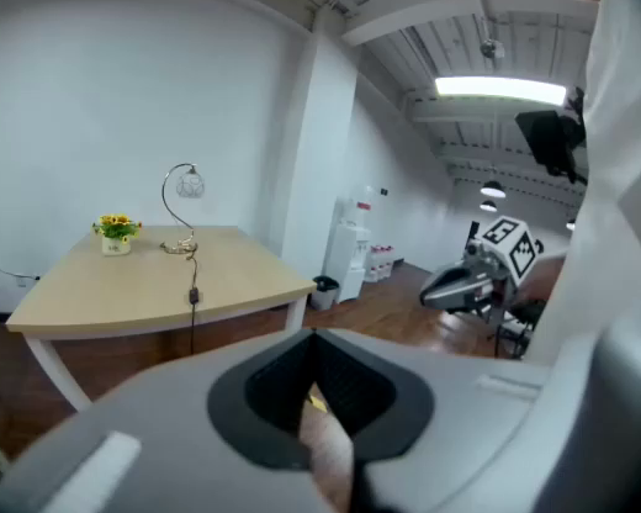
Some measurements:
The point at [406, 220] has a depth from the camera of 3.58 m.
Checking the point at [370, 283] against the point at [281, 291], the one with less depth is the point at [281, 291].
Measured in 3D, the distance from the point at [329, 320] to the point at [370, 283] is 1.31 m.
The estimated distance from the point at [406, 220] to the point at [250, 209] is 3.20 m.
The point at [382, 310] lies at roughly 2.14 m from the camera.
The image puts the point at [329, 320] at a depth of 1.76 m.
